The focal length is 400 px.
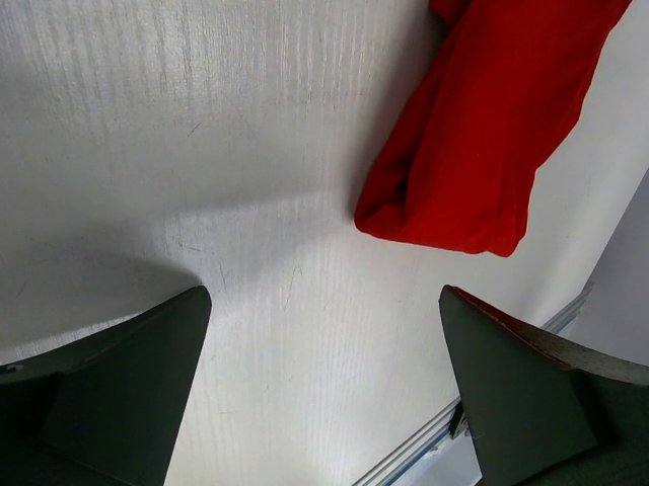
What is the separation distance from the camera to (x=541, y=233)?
0.378 metres

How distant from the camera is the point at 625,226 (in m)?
0.634

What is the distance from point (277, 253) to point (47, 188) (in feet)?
0.273

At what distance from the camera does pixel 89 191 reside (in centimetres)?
11.5

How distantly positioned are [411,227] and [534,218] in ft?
0.764

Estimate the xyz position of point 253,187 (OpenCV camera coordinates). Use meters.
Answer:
(-0.021, -0.020, 0.146)

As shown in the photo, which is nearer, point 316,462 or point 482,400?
point 482,400

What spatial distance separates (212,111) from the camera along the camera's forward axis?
124 millimetres

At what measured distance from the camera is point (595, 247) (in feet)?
1.839

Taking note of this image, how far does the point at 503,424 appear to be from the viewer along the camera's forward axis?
0.098 m

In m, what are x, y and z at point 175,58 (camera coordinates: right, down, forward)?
(-0.036, -0.050, 0.112)

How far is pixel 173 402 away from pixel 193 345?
0.020m

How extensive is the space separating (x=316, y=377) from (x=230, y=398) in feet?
0.190

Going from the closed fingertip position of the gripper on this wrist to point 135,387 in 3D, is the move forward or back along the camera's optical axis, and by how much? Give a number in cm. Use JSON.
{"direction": "back", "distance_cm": 5.1}

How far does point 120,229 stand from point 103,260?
0.011 metres

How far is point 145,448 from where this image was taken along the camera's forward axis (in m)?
0.103

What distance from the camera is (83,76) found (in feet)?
0.334

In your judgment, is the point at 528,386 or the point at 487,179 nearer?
the point at 528,386

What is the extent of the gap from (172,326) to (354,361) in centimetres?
16.1

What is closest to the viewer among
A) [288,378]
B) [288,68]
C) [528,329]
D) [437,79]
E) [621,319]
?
[528,329]

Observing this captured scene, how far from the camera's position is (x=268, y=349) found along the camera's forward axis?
19.6cm

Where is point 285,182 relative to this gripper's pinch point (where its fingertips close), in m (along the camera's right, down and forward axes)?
(-0.008, -0.040, 0.004)

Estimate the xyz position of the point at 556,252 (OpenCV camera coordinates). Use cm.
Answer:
(27.2, 1.0, 44.2)

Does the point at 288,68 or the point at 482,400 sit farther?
the point at 288,68

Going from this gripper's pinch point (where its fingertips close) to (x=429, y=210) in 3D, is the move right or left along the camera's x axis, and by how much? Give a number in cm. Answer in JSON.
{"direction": "right", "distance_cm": 5.0}

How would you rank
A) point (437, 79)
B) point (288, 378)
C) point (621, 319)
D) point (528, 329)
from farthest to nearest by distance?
point (621, 319) → point (288, 378) → point (437, 79) → point (528, 329)

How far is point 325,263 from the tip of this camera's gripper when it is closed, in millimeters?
43
